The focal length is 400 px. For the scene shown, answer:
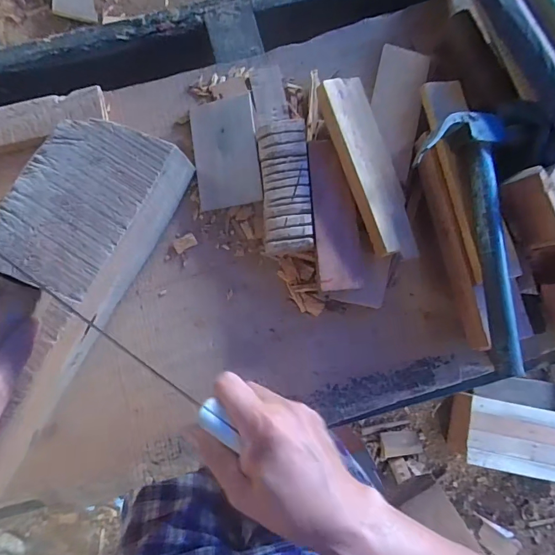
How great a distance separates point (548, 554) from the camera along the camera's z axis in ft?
3.211

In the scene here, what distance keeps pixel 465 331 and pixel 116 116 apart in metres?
0.438

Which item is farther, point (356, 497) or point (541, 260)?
point (541, 260)

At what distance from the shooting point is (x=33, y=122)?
43.4 cm

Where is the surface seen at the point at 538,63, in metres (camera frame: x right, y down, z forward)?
(0.237, -0.195, 0.363)

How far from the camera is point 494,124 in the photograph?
0.372 meters

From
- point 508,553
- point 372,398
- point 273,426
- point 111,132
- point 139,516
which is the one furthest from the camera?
point 508,553

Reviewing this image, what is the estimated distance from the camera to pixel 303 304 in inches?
16.14

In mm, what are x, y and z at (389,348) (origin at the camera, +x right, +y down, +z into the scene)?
(114, 72, 404)

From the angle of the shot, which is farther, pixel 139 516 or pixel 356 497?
pixel 139 516

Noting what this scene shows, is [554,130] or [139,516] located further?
[139,516]

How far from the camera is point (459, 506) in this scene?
3.286 ft

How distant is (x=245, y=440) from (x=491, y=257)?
257 millimetres

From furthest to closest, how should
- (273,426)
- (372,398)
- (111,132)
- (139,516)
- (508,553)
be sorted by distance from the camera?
(508,553), (139,516), (372,398), (111,132), (273,426)

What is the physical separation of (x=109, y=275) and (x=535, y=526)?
3.885ft

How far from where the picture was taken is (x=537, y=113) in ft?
1.217

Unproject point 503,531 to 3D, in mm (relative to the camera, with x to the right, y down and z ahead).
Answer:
(558, 626, 985)

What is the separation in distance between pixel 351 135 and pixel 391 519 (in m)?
0.323

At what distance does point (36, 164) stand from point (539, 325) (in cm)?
49.7

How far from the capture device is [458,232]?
0.381m

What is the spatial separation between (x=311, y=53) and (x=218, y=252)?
0.262 m

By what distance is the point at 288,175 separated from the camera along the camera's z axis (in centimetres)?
39.8

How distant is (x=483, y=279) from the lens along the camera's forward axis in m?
0.353
